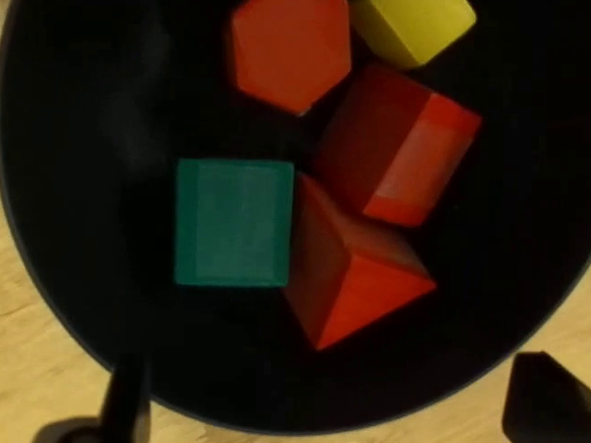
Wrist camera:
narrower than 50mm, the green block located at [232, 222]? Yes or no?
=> Yes.
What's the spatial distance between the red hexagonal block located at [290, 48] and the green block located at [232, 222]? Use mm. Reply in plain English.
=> ~54mm
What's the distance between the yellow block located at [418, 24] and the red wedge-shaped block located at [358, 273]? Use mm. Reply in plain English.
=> That's roughly 77mm.
